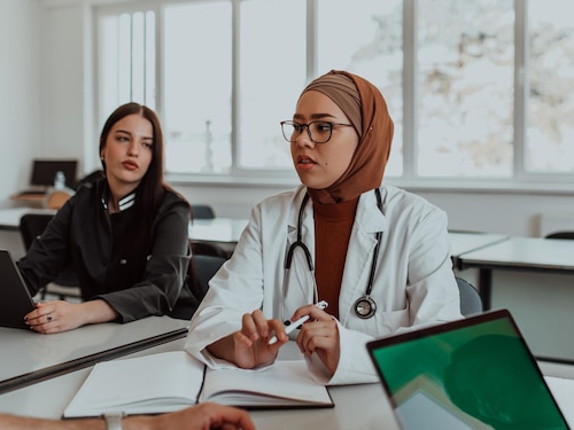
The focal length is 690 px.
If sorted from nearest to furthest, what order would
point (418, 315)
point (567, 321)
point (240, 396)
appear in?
point (240, 396), point (418, 315), point (567, 321)

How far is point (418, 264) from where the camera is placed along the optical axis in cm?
156

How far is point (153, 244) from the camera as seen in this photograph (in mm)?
2258

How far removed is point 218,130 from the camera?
693 centimetres

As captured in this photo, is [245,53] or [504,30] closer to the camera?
[504,30]

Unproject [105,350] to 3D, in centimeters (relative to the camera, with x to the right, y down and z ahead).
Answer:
(-39, 29, 149)

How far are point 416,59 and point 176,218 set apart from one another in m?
3.98

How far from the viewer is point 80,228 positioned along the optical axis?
2.32 meters

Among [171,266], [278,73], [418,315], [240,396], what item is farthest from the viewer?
[278,73]

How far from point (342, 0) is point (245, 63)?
1144 mm

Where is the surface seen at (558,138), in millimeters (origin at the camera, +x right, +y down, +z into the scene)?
(2090, -592, 5243)

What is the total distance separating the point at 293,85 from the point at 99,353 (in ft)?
17.2

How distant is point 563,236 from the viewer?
11.5 ft

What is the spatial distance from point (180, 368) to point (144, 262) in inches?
41.3

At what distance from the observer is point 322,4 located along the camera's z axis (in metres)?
6.27

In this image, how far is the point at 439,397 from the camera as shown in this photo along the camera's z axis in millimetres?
859

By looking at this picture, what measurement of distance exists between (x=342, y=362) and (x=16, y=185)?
7083 mm

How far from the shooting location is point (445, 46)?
5.62 metres

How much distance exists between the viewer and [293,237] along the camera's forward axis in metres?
1.68

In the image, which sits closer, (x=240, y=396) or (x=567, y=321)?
(x=240, y=396)

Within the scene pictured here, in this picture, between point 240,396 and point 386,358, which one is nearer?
point 386,358

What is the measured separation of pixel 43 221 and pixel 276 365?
2565 mm

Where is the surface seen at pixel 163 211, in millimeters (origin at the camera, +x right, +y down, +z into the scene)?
(-400, -11, 2260)
